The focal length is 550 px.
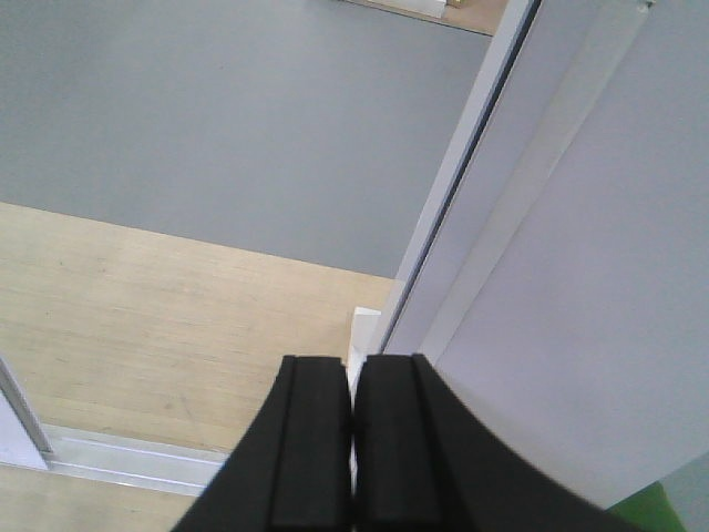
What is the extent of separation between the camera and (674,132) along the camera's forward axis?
0.380 metres

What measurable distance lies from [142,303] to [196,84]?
86.1 cm

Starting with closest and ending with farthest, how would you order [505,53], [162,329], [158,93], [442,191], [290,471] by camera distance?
[290,471], [505,53], [442,191], [162,329], [158,93]

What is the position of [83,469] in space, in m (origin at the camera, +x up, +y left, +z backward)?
(-0.413, 0.501, -1.034)

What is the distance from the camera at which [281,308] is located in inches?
55.38

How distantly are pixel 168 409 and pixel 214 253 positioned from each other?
1.503 feet

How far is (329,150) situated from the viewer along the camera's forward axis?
183.3 centimetres

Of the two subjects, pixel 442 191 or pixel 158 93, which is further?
pixel 158 93

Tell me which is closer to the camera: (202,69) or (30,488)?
(30,488)

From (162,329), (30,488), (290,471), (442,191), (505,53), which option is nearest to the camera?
(290,471)

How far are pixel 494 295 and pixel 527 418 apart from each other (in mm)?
249

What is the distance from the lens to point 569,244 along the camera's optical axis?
1.603 feet

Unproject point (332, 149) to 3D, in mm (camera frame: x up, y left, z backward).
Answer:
(332, 66, -1837)

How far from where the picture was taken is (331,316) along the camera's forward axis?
4.683 feet

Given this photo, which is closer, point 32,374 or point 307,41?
point 32,374

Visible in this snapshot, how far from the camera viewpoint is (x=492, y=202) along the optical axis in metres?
0.471

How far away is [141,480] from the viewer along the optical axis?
1.041m

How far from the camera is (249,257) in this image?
149.7 cm

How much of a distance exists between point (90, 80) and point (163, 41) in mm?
317

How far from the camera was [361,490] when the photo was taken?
81 millimetres

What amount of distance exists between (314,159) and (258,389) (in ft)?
2.725

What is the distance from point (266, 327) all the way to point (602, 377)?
35.16 inches

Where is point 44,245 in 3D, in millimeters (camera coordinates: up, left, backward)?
(7, 775, -1397)
